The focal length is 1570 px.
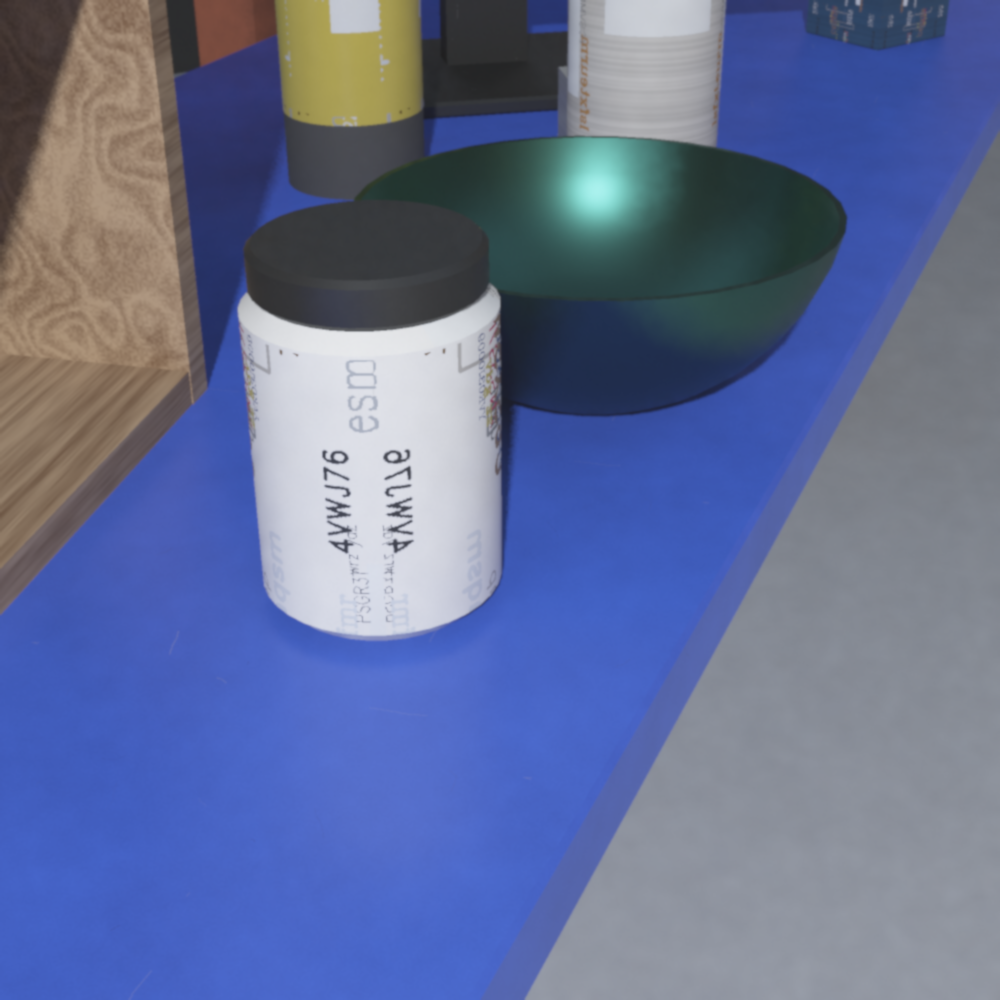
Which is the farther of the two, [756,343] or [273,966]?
[756,343]

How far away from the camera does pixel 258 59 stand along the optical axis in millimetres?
1106

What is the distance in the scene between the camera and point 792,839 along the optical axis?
1550mm

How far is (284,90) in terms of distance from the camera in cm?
83.4

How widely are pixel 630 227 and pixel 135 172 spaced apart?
228mm

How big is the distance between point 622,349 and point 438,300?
133 mm

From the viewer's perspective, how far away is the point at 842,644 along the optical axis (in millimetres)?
1842

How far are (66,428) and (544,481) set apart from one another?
0.577 feet

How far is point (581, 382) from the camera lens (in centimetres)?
56.5

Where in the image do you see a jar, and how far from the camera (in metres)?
[374,415], 0.435 metres

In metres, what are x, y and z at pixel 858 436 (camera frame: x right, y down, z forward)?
(0.527, -0.093, 2.306)

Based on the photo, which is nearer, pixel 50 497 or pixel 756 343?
pixel 50 497

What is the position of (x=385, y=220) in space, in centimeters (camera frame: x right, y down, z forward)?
(-3.4, -8.2, 46.2)

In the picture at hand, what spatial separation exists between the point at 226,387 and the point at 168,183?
0.093m

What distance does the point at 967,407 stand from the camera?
2387 mm

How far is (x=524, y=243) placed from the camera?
0.698m

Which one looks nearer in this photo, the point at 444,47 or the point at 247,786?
the point at 247,786

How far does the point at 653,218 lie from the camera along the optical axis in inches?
27.47
